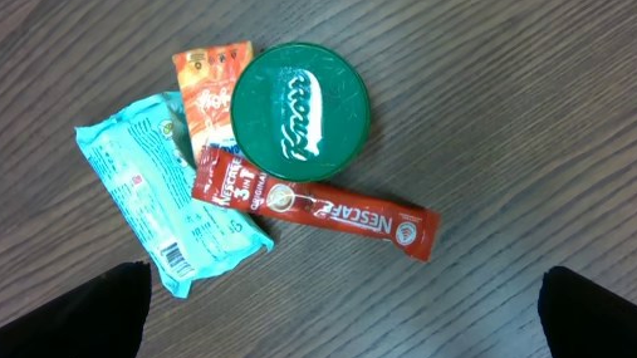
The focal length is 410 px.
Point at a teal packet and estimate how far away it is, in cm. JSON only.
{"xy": [197, 238], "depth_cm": 26.0}
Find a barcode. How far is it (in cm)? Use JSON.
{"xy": [170, 253], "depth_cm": 26.2}
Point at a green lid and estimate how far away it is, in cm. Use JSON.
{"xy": [302, 102], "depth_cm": 19.0}
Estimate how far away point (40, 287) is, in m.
0.29
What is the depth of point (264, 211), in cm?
24.9
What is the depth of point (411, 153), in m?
0.27
